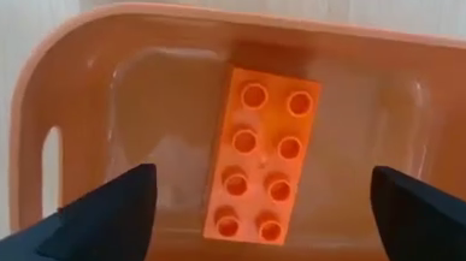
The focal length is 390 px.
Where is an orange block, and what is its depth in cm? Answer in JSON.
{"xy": [270, 99], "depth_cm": 13.0}
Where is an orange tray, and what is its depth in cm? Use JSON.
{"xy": [438, 105], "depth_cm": 16.5}
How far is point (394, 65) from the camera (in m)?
0.16
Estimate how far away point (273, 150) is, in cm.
13.3
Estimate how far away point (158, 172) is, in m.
0.16
